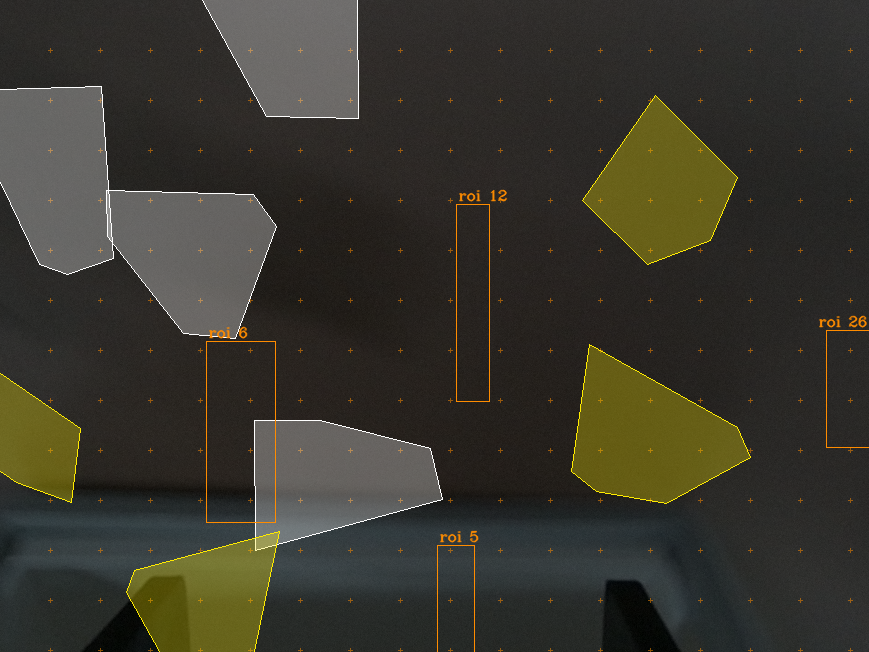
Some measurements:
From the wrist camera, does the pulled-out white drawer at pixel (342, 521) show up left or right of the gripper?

Left

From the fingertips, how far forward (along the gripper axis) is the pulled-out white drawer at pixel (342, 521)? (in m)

Approx. 0.113 m

